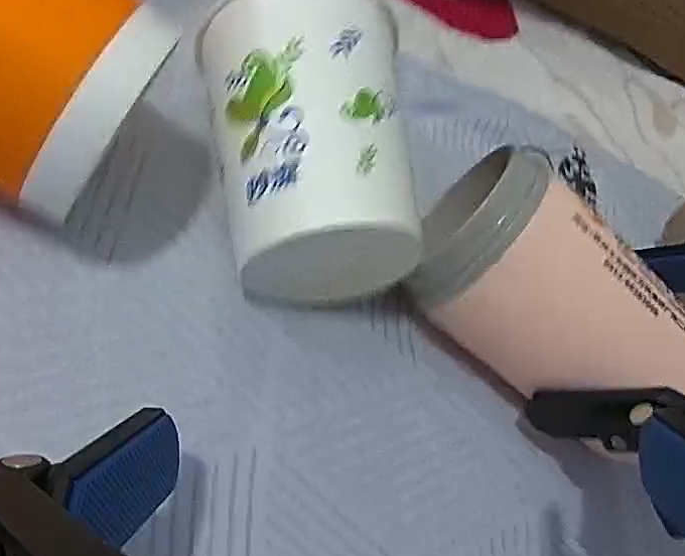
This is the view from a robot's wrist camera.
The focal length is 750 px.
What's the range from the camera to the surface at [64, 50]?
~15.5 cm
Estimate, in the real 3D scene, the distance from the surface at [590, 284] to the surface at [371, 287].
~6.6 cm
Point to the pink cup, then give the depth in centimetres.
[575, 295], 21.6 cm
